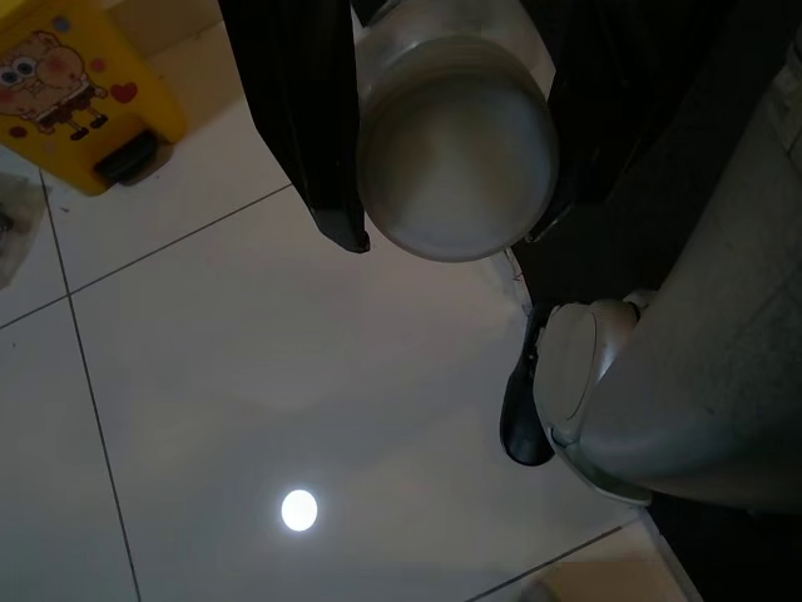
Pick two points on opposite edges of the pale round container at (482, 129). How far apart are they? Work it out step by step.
Real span ~ 3.3 cm
Edge pixels: (360, 132), (554, 128)
Span in the image = sqrt((554 - 360)**2 + (132 - 128)**2) = 194 px
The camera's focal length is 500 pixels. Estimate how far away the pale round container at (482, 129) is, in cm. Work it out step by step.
Depth = focal length * real span / span in the image = 500 * 3.3 / 194 = 8.5 cm
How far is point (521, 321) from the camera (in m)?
0.588
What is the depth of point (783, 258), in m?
0.118
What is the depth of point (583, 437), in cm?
25.5
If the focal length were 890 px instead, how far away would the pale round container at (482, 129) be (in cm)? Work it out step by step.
Depth = focal length * real span / span in the image = 890 * 3.3 / 194 = 15.1 cm
